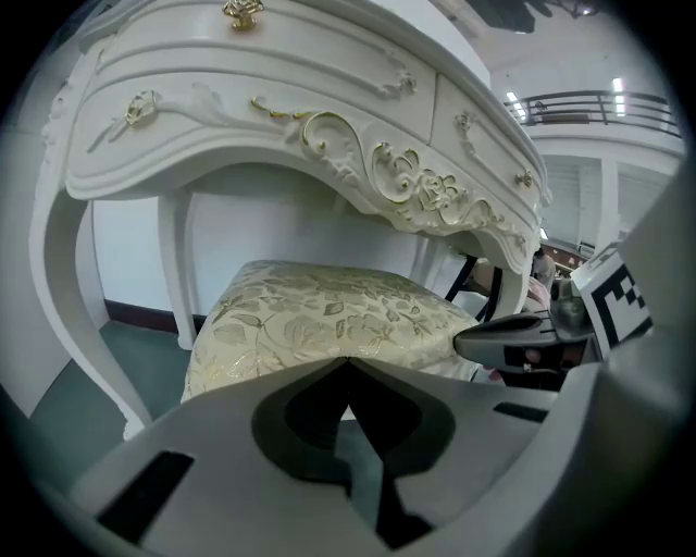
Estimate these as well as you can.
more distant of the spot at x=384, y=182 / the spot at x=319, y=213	the spot at x=319, y=213
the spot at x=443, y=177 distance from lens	14.1 centimeters
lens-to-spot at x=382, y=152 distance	11.6 centimeters
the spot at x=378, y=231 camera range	62.0 centimeters
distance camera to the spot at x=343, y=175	11.6 centimeters
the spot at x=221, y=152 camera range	8.2 centimeters
